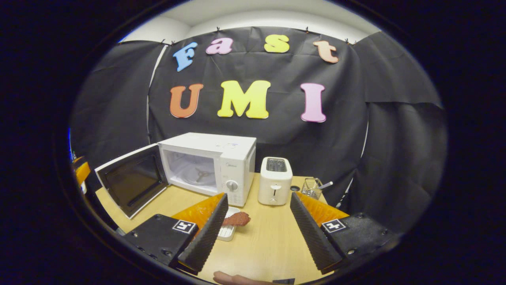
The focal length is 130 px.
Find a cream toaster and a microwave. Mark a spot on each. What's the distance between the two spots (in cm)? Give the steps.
Cream toaster: at (276, 175), depth ≈ 46.4 cm
Microwave: at (202, 162), depth ≈ 77.4 cm
Gap in the image plane ≈ 42.1 cm
Depth gap = 77.4 - 46.4 = 31.0 cm
Total distance = sqrt(gap in the image plane^2 + depth gap^2) = sqrt(42.1^2 + 31.0^2) = 52.3 cm
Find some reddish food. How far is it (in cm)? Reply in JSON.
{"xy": [239, 219], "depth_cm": 30.7}
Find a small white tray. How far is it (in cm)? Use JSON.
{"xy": [225, 234], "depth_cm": 28.3}
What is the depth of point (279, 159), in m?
0.641
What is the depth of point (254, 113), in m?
0.823
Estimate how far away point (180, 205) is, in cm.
42.1
